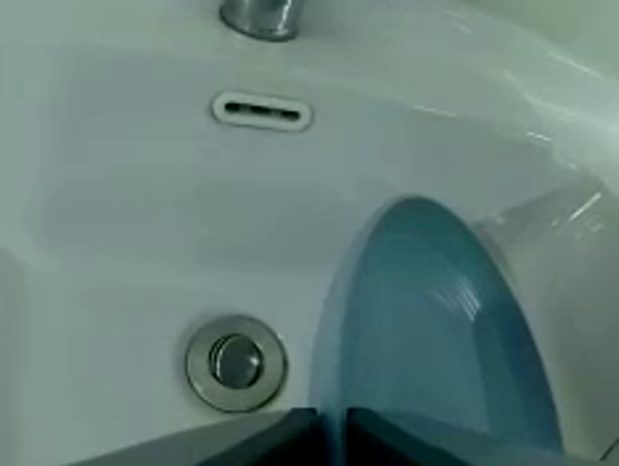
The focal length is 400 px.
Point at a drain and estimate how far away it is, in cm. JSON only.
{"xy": [234, 358], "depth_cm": 23.7}
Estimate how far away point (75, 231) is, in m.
0.221
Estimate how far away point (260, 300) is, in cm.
26.5
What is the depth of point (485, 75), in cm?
30.5
